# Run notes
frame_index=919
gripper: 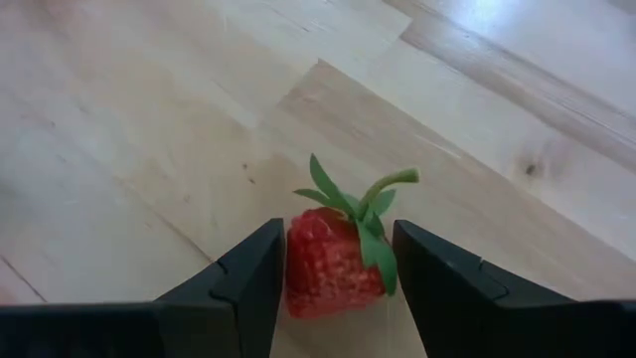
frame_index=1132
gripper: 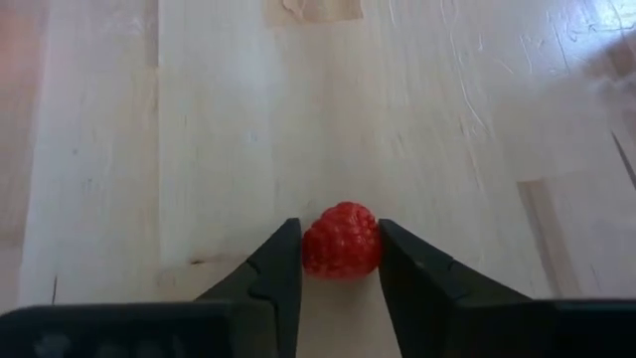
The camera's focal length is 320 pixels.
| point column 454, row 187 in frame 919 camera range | 12 centimeters |
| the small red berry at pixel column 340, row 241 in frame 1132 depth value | 10 centimeters |
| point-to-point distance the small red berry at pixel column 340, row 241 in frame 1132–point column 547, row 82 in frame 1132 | 11 centimeters |
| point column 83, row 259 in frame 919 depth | 11 centimeters |
